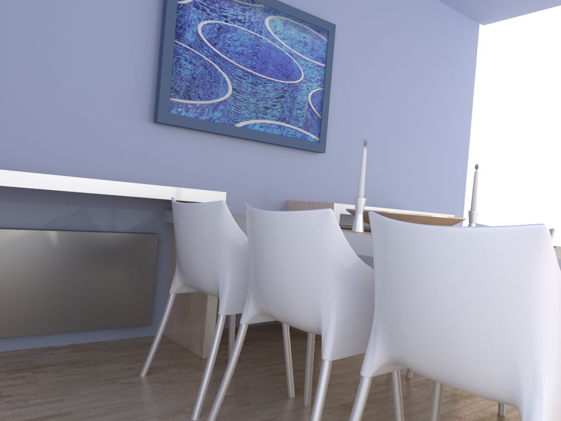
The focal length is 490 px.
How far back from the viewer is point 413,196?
4.16 m

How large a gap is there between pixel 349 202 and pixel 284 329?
71.6 inches

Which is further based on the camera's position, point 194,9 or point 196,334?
point 194,9

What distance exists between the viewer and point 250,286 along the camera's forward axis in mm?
1691

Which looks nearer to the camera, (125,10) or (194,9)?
(125,10)

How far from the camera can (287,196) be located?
3.31 metres

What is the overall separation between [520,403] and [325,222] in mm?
637

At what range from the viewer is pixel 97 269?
2.47 metres

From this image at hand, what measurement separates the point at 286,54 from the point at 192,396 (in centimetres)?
216

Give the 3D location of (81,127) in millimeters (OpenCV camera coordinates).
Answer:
(-1008, -417, 2460)

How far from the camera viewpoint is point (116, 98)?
8.41ft

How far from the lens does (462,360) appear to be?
40.3 inches

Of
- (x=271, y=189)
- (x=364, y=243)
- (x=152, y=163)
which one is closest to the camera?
(x=364, y=243)

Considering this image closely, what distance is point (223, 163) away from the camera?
117 inches

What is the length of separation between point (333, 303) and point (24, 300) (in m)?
1.62

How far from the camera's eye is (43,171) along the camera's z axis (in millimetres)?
2364

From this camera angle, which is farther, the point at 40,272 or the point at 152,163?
the point at 152,163

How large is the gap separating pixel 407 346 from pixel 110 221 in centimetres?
189

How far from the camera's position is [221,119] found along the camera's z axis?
288 centimetres

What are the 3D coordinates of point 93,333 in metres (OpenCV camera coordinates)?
(-0.98, 0.65, 2.55)

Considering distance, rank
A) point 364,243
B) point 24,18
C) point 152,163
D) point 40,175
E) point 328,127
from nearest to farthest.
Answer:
point 364,243 < point 40,175 < point 24,18 < point 152,163 < point 328,127

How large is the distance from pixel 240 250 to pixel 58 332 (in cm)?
115

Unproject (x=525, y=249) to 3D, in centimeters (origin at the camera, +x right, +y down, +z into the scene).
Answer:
(46, 7, 92)
